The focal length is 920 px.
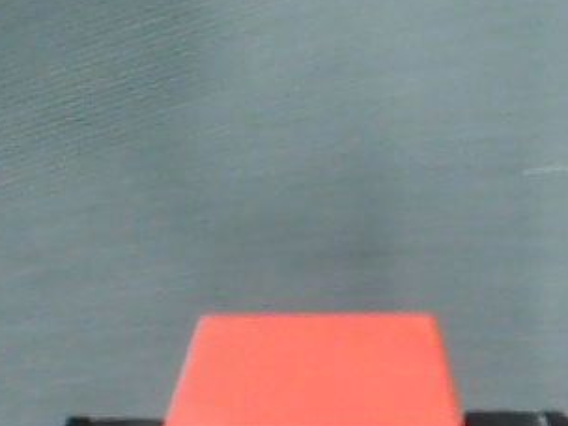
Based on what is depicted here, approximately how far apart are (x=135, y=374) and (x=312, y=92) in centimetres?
7.7

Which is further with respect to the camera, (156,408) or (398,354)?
(156,408)

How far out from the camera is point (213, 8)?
206 mm

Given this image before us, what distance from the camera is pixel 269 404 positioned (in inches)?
4.33

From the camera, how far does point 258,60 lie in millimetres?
206

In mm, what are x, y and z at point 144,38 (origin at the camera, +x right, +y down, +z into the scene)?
(-31, -39, 209)

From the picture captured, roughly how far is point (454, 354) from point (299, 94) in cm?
6.8

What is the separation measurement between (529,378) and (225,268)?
0.238 ft

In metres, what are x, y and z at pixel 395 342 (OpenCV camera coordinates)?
(0.015, 0.017, 0.123)

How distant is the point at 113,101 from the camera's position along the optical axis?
0.21 meters

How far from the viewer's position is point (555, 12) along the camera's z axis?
19.8 cm

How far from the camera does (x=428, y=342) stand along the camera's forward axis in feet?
0.40

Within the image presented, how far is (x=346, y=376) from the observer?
11.5 cm

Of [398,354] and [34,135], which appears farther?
[34,135]

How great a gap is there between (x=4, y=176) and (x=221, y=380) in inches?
4.56

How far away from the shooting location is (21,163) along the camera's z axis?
213 mm

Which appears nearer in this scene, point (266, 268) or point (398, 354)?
point (398, 354)

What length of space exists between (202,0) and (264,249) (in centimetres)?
5.7

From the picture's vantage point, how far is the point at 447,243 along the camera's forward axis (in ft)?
0.67

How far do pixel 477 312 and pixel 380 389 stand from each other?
98 millimetres

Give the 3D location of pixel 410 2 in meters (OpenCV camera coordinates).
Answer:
(0.027, -0.046, 0.201)
